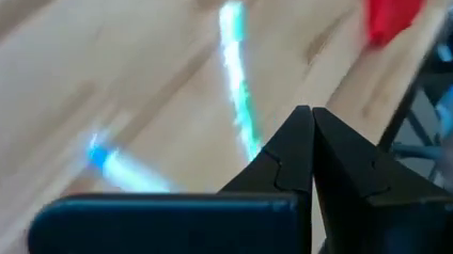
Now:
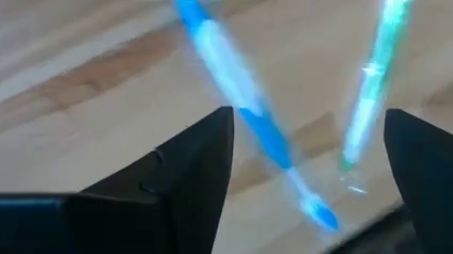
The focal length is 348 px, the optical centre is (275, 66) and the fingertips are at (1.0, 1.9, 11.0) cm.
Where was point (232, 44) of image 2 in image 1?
[137, 161]
